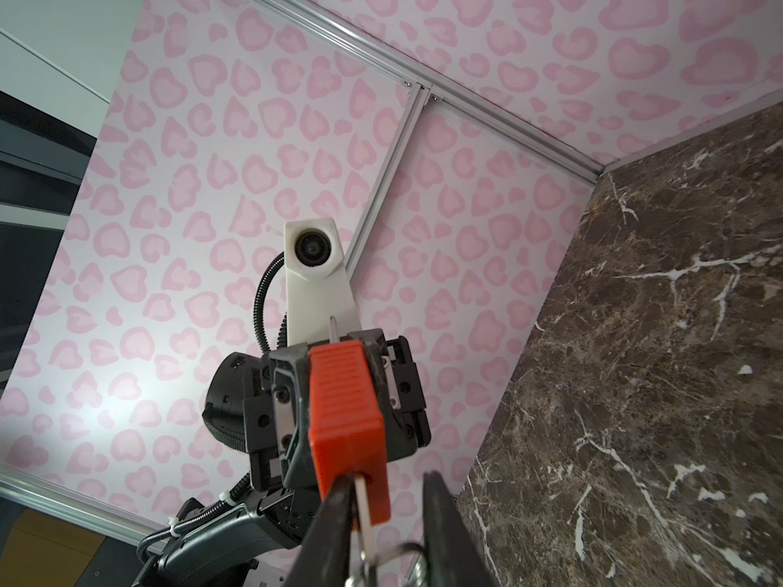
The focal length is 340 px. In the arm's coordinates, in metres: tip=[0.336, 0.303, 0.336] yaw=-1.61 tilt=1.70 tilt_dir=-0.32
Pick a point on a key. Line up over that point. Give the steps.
Key: pixel (363, 500)
Going straight down, the gripper lands at: (380, 492)
Error right in the picture: about -0.004 m
Error up in the picture: about 0.000 m
Picture right, in the arm's axes = (cos(yaw), sin(yaw)) = (cos(-1.61), sin(-1.61)) = (-0.039, -0.999)
Picture up, in the arm's axes = (-sin(yaw), cos(yaw)) = (0.999, -0.039)
Move = error right * picture right + error up * picture up = -0.004 * (-0.039, -0.999) + 0.000 * (0.999, -0.039) = (0.000, 0.004) m
Target = tip + move = (0.336, 0.303) + (0.000, 0.004) = (0.336, 0.307) m
Length of the move = sqrt(0.000^2 + 0.004^2) = 0.004 m
Lined up before moving (within 0.02 m)? 0.004 < 0.02, so yes
